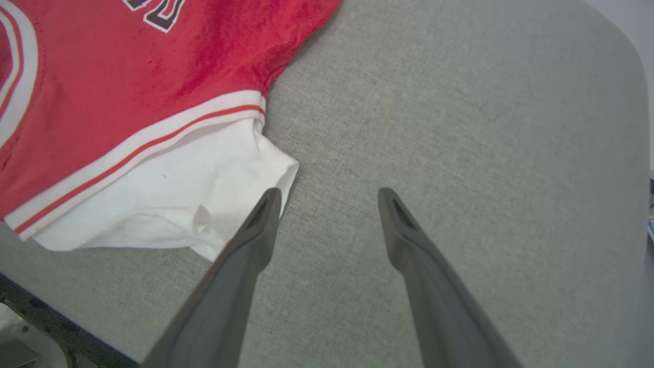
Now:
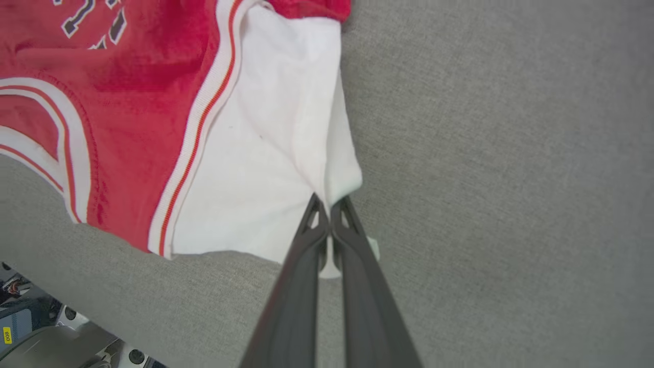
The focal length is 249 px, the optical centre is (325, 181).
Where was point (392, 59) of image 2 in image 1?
[385, 15]
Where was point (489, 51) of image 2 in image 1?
[457, 22]
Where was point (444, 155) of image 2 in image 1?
[430, 88]
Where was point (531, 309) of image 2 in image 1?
[522, 231]
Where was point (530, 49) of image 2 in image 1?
[485, 26]
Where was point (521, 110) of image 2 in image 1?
[486, 64]
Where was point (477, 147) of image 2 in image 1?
[456, 86]
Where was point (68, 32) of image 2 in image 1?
out of view
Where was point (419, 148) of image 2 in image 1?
[410, 81]
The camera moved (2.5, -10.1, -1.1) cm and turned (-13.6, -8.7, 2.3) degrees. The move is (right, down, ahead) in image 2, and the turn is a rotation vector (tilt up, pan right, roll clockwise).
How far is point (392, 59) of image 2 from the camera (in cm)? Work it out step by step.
Match in image 1: (385, 15)
Lens distortion: small
With the camera's turn undone = (385, 15) rotated by (13.6, 8.7, -2.3) degrees = (437, -107)
Parallax in y = -107 - 59 = -166 px
Pixels from centre = -107 - 181 = -288 px
Depth = (focal length * move down - pixels from centre * move ahead) / parallax = (249 * (-10.1) - (-288) * (-1.1)) / (-166) = (-2514.9 - 316.8) / (-166) = -2831.7 / (-166) = 17.1 cm
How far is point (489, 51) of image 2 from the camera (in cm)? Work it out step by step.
Match in image 1: (457, 22)
Lens distortion: small
With the camera's turn undone = (457, 22) rotated by (13.6, 8.7, -2.3) degrees = (540, -115)
Parallax in y = -115 - 51 = -166 px
Pixels from centre = -115 - 181 = -296 px
Depth = (focal length * move down - pixels from centre * move ahead) / parallax = (249 * (-10.1) - (-296) * (-1.1)) / (-166) = (-2514.9 - 325.6) / (-166) = -2840.5 / (-166) = 17.1 cm
